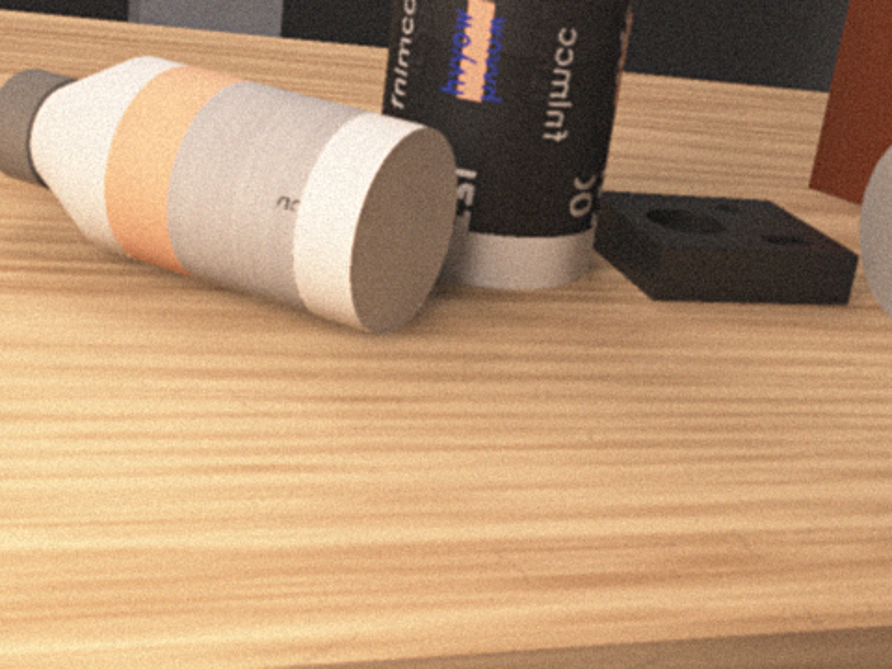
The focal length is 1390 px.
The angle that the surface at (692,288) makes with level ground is 90 degrees.
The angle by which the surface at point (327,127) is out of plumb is 65 degrees.
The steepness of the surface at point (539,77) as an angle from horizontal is 90 degrees.
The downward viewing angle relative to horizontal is 21 degrees.
